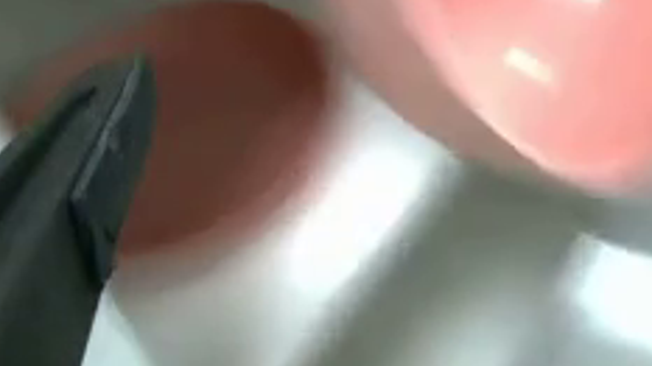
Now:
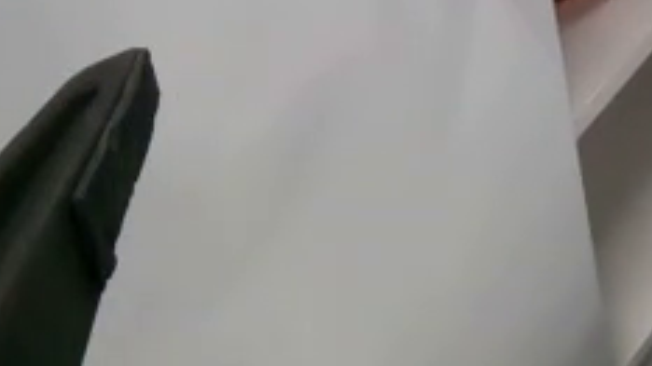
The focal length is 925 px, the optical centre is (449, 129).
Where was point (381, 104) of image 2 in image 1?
out of view
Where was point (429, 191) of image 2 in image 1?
out of view
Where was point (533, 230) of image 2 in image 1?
out of view
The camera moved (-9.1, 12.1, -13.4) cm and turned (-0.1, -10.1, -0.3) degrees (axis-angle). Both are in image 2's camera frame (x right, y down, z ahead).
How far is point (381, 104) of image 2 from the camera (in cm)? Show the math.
Same point in image 1: out of view, so can't triangulate
Depth ≈ 31.0 cm
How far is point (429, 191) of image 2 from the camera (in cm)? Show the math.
Same point in image 1: out of view, so can't triangulate
Depth ≈ 34.7 cm
